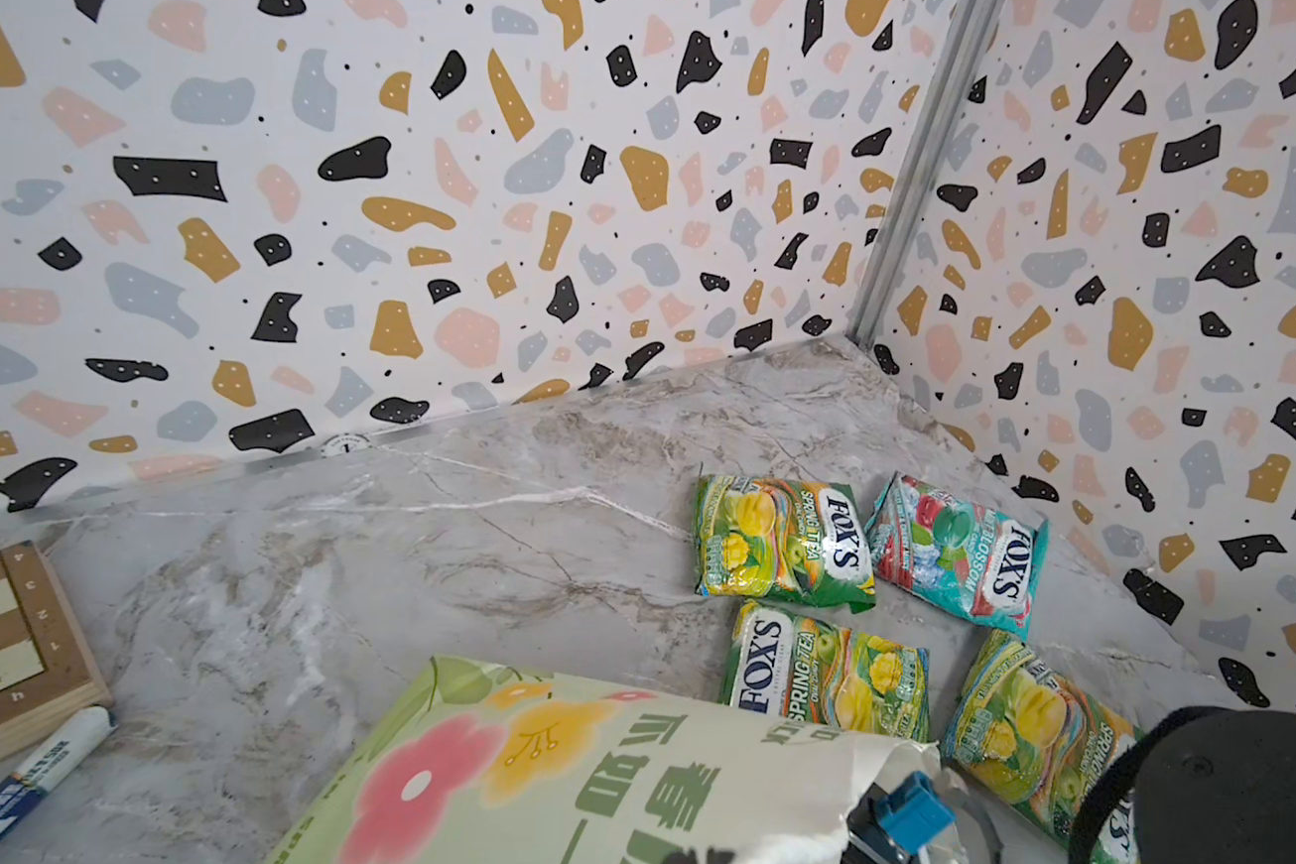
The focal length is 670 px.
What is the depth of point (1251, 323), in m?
0.551
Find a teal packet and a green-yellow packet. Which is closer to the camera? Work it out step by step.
Teal packet: pixel (957, 553), depth ≈ 55.8 cm
Green-yellow packet: pixel (818, 673), depth ≈ 46.1 cm
Comparison: 46.1 < 55.8
Answer: green-yellow packet
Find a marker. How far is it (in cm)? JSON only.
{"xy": [51, 764], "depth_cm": 35.0}
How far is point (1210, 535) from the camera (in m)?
0.612
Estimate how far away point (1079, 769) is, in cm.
45.6
